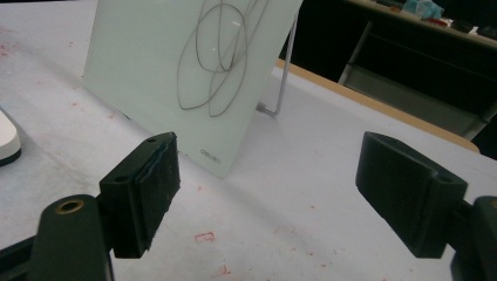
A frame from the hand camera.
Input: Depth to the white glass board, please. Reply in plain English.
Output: Estimated at 23.2 centimeters.
